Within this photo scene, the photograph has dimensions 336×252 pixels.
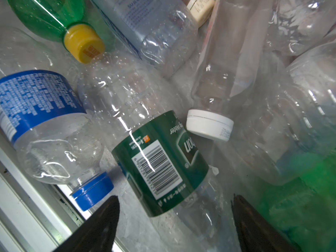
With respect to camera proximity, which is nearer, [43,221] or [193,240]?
[193,240]

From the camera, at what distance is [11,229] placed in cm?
16.6

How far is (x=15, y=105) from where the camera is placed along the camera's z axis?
4.37 inches

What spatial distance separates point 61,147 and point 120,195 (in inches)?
2.99

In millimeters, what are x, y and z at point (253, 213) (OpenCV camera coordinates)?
(45, 43, 72)

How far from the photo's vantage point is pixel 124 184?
0.160 m

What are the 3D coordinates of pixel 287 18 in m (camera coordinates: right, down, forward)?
(0.109, -0.091, 0.119)

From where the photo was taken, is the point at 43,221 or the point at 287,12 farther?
the point at 43,221

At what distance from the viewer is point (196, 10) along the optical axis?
13.8cm

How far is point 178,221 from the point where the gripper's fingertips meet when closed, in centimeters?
2.5

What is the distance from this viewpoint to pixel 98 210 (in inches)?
3.22

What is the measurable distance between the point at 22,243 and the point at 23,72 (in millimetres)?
170

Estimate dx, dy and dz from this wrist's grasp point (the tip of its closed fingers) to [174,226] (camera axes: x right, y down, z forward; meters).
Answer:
(0.001, 0.025, 0.016)

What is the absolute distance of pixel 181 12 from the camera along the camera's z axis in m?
0.116

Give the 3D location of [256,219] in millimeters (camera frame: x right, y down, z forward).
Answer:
(44, 43, 68)

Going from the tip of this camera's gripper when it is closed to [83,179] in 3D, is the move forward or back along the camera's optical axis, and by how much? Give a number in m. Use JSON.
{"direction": "forward", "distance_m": 0.032}

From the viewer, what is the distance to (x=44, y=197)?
6.60 inches

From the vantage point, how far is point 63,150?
0.120 m

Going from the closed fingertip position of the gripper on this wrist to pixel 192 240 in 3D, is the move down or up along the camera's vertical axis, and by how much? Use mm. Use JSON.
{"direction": "down", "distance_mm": 40}

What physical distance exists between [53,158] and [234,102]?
5.86 inches

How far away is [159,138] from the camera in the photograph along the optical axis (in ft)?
0.329

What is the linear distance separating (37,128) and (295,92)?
0.205 m

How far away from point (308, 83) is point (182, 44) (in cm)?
10.9

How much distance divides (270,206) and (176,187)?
3.29 inches

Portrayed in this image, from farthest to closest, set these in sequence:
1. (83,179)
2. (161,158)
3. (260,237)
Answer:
(83,179) → (161,158) → (260,237)

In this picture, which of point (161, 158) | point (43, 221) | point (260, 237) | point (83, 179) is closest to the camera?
point (260, 237)
